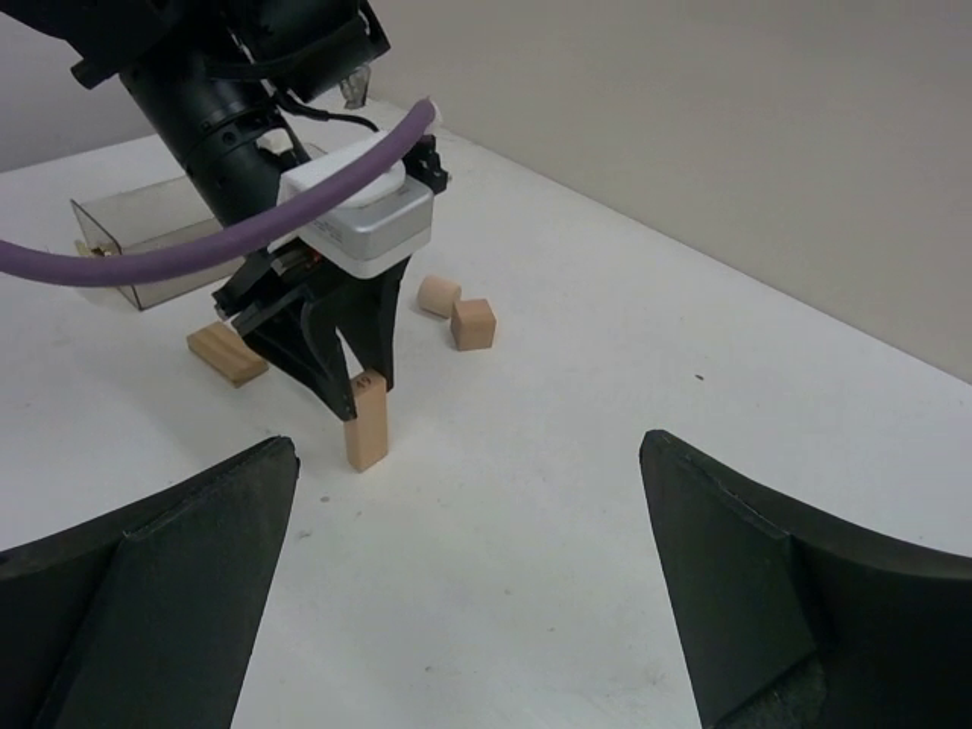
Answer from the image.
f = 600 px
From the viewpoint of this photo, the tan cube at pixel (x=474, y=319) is 0.49 m away.
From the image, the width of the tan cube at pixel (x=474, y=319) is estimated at 0.04 m.
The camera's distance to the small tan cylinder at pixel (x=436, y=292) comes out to 0.51 m.
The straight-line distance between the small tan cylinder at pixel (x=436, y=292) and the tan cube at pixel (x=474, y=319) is 0.05 m.
